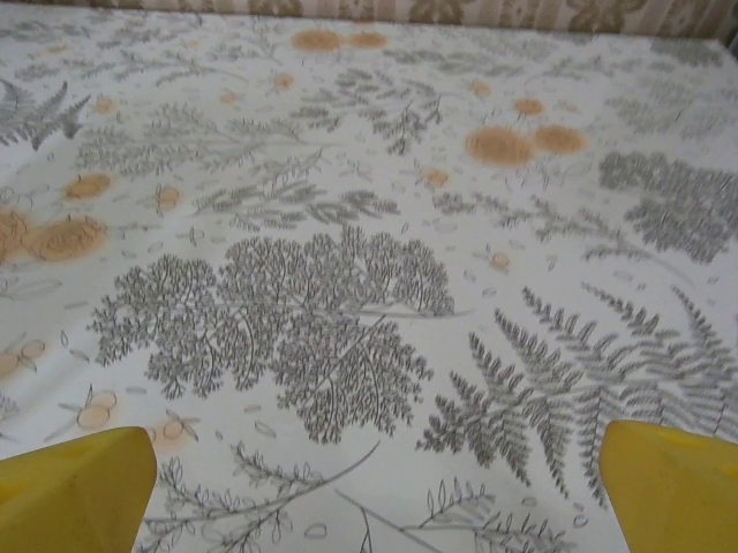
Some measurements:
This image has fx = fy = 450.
Prompt: Along the viewing direction, how far away is the surface at (81, 31)?
Options: 35.4 cm | 23.2 cm | 54.1 cm | 82.6 cm
Response: 35.4 cm

Prompt: Estimate depth: the surface at (607, 122).
Options: 30.0 cm | 61.2 cm
Response: 30.0 cm

Prompt: Compared with the surface at (367, 146), is the surface at (25, 449) closer to the camera?
Options: Yes | No
Response: Yes

Prompt: Report the depth value at the surface at (255, 52).
Options: 102.0 cm | 59.0 cm | 34.2 cm
Response: 34.2 cm

Prompt: Less than 70 cm from the camera: is that where the surface at (539, 144) is?
Options: No | Yes
Response: Yes

Prompt: Estimate the real-world distance between the surface at (179, 294) and the surface at (607, 122).
Options: 44.1 cm | 104.7 cm | 28.6 cm | 67.9 cm
Response: 28.6 cm

